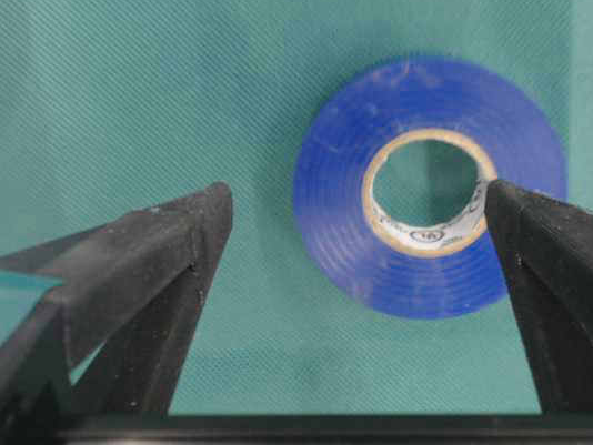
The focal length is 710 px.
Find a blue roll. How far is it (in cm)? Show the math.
Position in the image: (438, 271)
Opposite edges: (353, 298), (492, 73)
Size in pixels = √((492 − 353)² + (298 − 73)²) = 264 px
Real size ≈ 7.4 cm
Depth = focal length × real size ÷ size in pixels = 710 × 7.4 ÷ 264 = 19.9 cm
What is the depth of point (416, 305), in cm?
20.3
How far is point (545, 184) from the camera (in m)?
0.20
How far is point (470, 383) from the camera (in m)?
0.23
